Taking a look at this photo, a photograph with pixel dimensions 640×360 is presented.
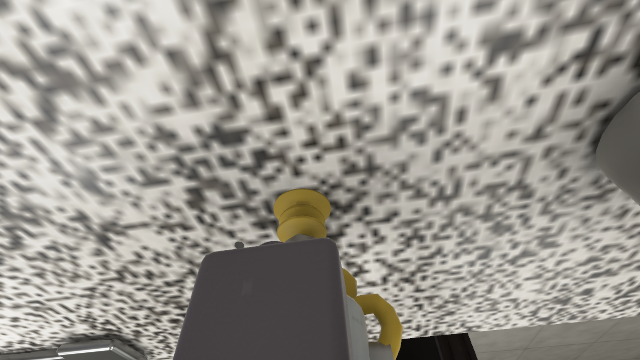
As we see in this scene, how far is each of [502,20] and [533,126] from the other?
42 mm

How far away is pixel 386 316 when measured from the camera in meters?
0.09

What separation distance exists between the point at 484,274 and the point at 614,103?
0.349 feet

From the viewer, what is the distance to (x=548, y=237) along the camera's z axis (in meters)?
0.15

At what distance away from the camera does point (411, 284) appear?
17.5 cm

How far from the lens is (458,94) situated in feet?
0.31

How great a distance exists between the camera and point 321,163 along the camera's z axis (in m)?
0.11

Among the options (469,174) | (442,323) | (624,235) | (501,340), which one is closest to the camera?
(469,174)

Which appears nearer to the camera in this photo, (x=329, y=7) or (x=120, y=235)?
(x=329, y=7)

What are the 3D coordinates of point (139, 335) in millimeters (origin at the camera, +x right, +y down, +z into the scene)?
(-129, 111, 212)

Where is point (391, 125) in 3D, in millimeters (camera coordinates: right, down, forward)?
(25, -19, 103)

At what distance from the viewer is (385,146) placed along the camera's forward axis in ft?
0.36

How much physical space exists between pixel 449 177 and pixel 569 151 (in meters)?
0.04

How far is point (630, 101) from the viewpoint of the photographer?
0.313ft

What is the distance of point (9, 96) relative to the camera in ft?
0.30

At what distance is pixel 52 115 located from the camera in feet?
0.32

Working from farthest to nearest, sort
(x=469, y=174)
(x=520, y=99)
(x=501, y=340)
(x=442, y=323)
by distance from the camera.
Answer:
(x=501, y=340), (x=442, y=323), (x=469, y=174), (x=520, y=99)

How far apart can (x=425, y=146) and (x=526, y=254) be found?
10.0 centimetres

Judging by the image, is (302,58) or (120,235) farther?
(120,235)

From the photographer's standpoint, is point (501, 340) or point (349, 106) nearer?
point (349, 106)

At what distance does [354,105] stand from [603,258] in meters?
0.17

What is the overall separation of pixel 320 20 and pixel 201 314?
76mm

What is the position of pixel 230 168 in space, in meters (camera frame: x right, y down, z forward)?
(-0.034, -0.004, 0.113)
